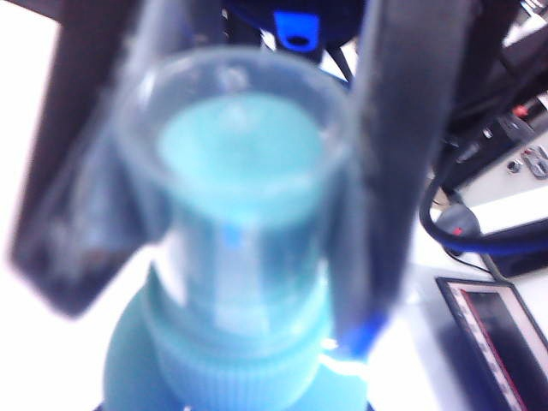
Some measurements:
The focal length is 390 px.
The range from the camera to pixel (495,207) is 0.658 metres.
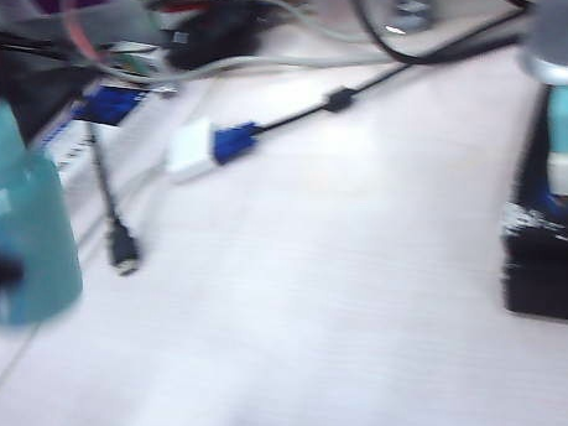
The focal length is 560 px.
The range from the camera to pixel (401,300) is 0.305 metres.
